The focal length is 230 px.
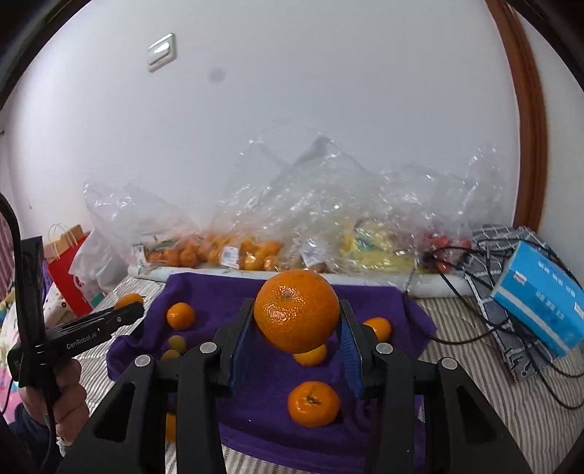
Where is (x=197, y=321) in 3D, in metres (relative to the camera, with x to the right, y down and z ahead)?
(-0.144, 0.107, 0.294)

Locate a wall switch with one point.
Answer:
(161, 52)

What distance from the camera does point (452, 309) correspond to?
0.24 meters

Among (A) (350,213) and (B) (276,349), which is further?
(A) (350,213)

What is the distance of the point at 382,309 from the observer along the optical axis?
24.8 centimetres

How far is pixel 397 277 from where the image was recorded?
26.5 centimetres

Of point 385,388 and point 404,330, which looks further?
point 404,330

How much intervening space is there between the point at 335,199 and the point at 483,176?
0.28 meters

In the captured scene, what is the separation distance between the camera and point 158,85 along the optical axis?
0.34m

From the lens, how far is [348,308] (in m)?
0.10

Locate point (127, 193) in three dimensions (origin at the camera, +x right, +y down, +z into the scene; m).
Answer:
(-0.291, -0.094, 0.300)

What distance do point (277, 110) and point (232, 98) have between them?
96mm

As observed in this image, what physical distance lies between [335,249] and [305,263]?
5.3cm

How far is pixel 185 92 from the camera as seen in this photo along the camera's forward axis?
1.141 ft

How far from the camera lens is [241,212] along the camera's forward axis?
413 mm

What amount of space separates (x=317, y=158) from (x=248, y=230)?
185 millimetres

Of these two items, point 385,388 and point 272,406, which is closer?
point 385,388

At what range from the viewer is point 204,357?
7.0 cm
